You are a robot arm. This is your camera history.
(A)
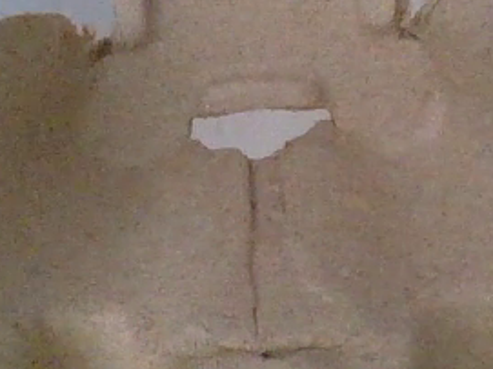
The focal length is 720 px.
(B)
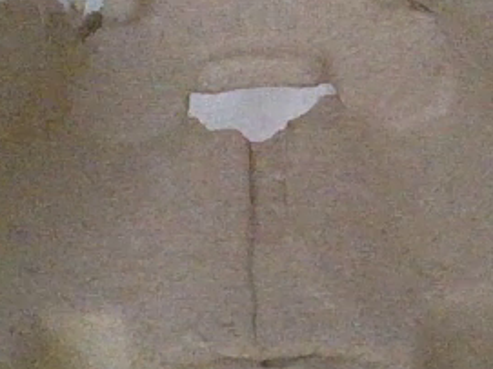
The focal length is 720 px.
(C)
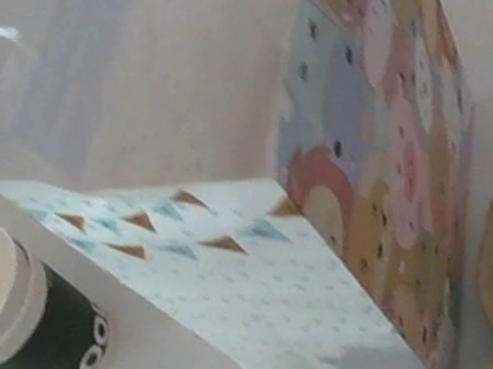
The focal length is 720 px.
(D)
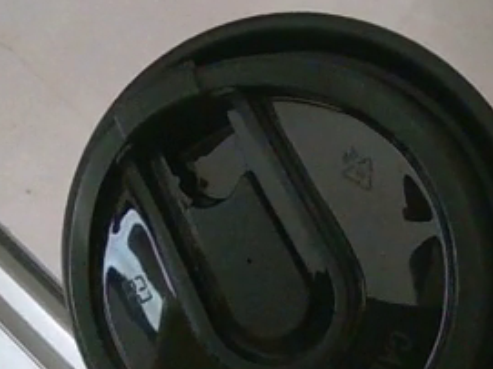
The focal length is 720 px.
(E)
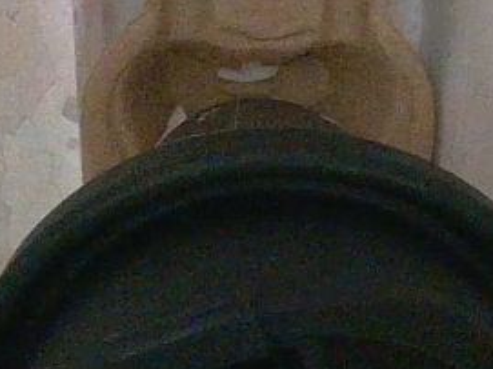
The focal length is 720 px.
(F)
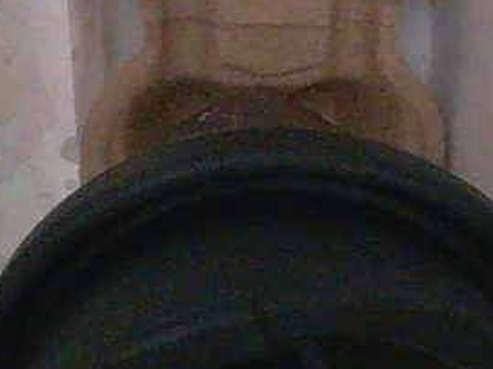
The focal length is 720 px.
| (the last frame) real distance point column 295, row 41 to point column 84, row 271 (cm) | 12.5 |
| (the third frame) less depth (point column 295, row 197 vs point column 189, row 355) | point column 295, row 197 |
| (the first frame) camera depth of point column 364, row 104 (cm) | 9.4 |
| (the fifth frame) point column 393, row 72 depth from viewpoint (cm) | 21.0 |
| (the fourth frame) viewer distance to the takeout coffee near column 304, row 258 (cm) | 11.2 |
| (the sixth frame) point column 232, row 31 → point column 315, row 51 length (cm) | 2.4 |
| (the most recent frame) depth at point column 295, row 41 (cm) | 19.7 |
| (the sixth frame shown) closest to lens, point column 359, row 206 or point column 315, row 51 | point column 359, row 206 |
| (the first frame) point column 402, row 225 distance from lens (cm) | 9.0 |
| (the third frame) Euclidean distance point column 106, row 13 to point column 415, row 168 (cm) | 15.2 |
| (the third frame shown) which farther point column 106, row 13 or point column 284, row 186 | point column 106, row 13 |
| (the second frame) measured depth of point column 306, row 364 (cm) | 8.2 |
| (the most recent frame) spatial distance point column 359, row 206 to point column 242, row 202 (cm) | 1.4 |
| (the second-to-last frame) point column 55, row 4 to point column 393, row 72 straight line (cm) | 9.7 |
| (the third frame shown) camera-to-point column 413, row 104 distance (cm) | 31.6 |
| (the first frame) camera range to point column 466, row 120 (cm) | 9.0 |
